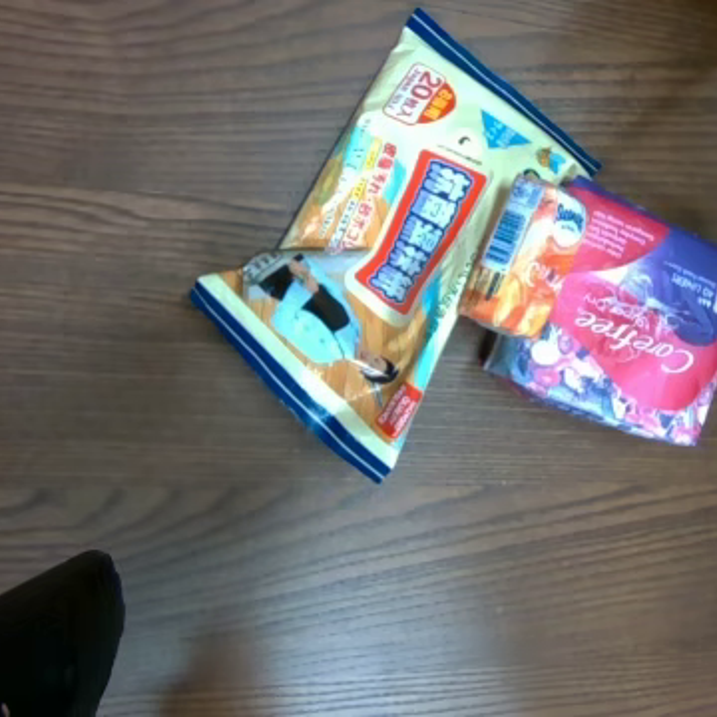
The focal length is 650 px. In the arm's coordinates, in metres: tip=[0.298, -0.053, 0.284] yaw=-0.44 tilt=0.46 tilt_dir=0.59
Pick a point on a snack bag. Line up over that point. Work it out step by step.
Snack bag: at (333, 311)
Going straight down, the gripper lands at: (325, 395)
Error right in the picture ≈ 0.004 m
Error up in the picture ≈ 0.043 m
Picture right, in the arm's axes = (cos(yaw), sin(yaw)) = (cos(-0.44), sin(-0.44)) = (0.905, -0.426)
Picture up, in the arm's axes = (-sin(yaw), cos(yaw)) = (0.426, 0.905)
Move = error right × picture right + error up × picture up = 0.004 × (0.905, -0.426) + 0.043 × (0.426, 0.905) = (0.022, 0.037) m
Goal = tip + move = (0.298, -0.053) + (0.022, 0.037) = (0.320, -0.016) m
Distance to move = √(0.022² + 0.037²) = 0.043 m
Lined up before the move (within 0.02 m)? 0.043 ≥ 0.02, so no
